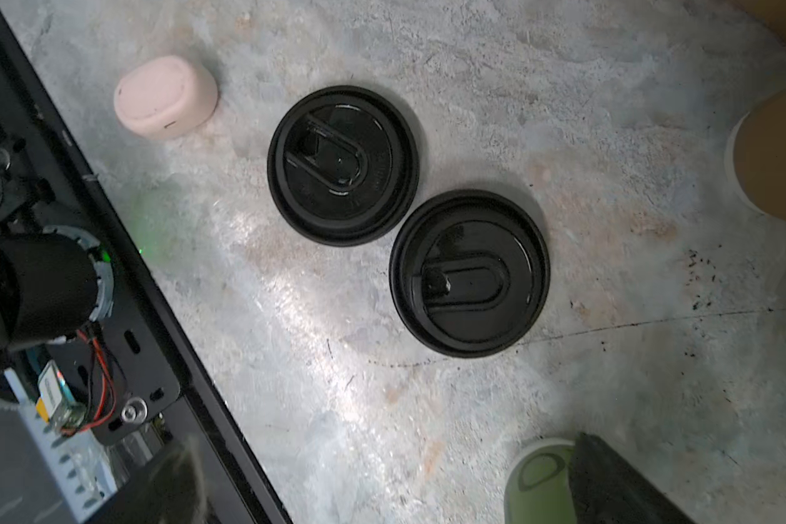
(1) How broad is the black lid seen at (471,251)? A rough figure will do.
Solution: 87 millimeters wide.
